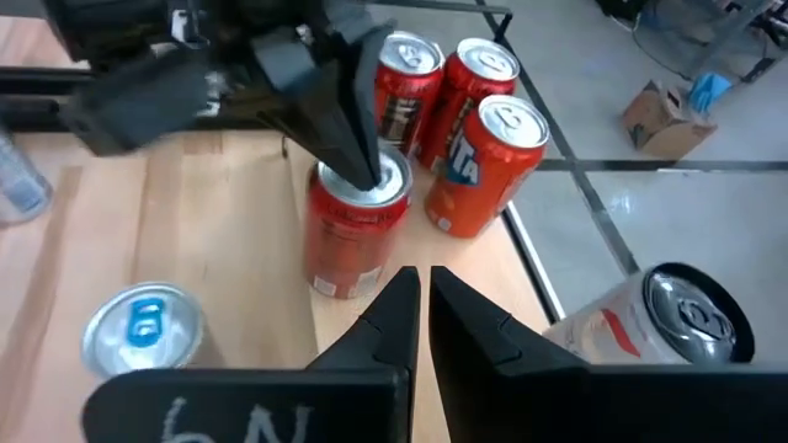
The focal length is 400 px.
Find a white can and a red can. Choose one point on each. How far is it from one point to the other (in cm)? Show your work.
White can: pixel (665, 325), depth ≈ 17.9 cm
Red can: pixel (355, 234), depth ≈ 22.9 cm
Offset across the image ≈ 15.0 cm
Depth offset = 22.9 − 17.9 = 5.0 cm
Distance = √(offset across the image² + depth offset²) = √(15.0² + 5.0²) = 15.8 cm
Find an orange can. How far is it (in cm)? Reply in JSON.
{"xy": [483, 166], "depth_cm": 29.1}
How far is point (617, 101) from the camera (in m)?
2.228
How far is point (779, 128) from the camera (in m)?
2.440
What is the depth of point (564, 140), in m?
1.927
